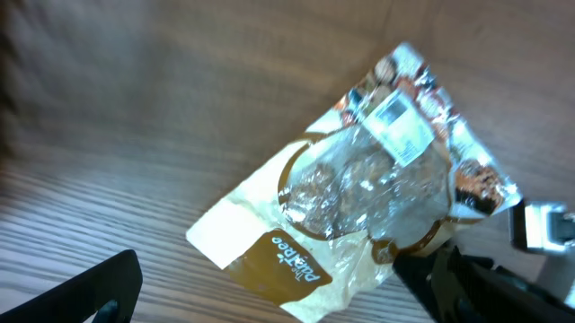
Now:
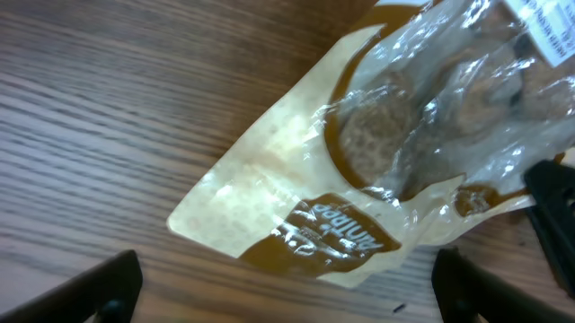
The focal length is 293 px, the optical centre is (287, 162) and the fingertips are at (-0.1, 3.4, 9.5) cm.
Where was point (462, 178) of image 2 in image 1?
[366, 231]
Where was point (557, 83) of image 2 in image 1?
[409, 177]
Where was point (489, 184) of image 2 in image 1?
[390, 240]
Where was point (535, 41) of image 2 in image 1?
[390, 153]
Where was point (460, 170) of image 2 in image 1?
[365, 226]
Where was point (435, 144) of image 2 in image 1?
[348, 208]
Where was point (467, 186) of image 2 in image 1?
[377, 240]
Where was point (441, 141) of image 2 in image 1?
[352, 207]
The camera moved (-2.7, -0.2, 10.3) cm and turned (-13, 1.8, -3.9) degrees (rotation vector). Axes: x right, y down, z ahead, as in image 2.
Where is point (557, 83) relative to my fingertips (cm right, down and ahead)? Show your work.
In image 1: (409, 177)
Lens distortion: small
Corrected for the turn = (409, 177) rotated by (13, -1.8, 3.9) degrees = (401, 118)
Shift in x = 401 - 557 = -156 px
Pixels from centre = 401 - 287 = 114 px
Depth = (focal length * move right - pixels from centre * move ahead) / shift = (293 * (-2.7) - 114 * 10.3) / (-156) = (-791.1 - 1174.2) / (-156) = -1965.3 / (-156) = 12.6 cm
Right of the camera ~ 11.8 cm
Down from the camera ~ -3.4 cm
From the fingertips = (right, down, depth) - fingertips = (11.8, -3.4, 12.6) - (-0.1, 3.4, 9.5) = (11.9, -6.8, 3.1) cm
Between the fingers? no
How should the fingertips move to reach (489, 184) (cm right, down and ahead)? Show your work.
In image 1: (390, 240)
Lens distortion: small
Corrected for the turn = (390, 240) rotated by (13, -1.8, 3.9) degrees = (373, 178)
Shift in x = 373 - 489 = -116 px
Pixels from centre = 373 - 287 = 86 px
Depth = (focal length * move right - pixels from centre * move ahead) / shift = (293 * (-2.7) - 86 * 10.3) / (-116) = (-791.1 - 885.8) / (-116) = -1676.9 / (-116) = 14.5 cm
Right of the camera = (x - centre x) * depth / focal length = (489 - 287) * 14.5 / 293 = 10.0 cm
Down from the camera = (y - centre y) * depth / focal length = (184 - 162) * 14.5 / 293 = 1.1 cm
From the fingertips = (right, down, depth) - fingertips = (10.0, 1.1, 14.5) - (-0.1, 3.4, 9.5) = (10.1, -2.3, 5.0) cm
Between the fingers? no
